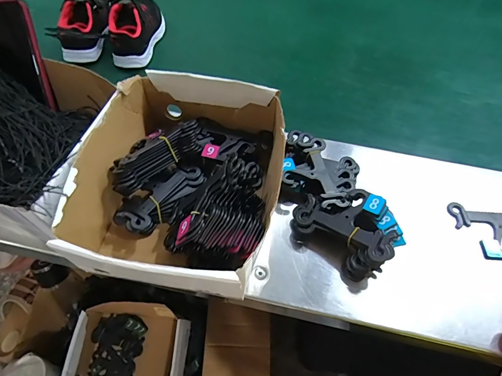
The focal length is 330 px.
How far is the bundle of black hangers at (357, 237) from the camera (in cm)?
37.3
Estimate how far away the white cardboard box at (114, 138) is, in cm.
37.5
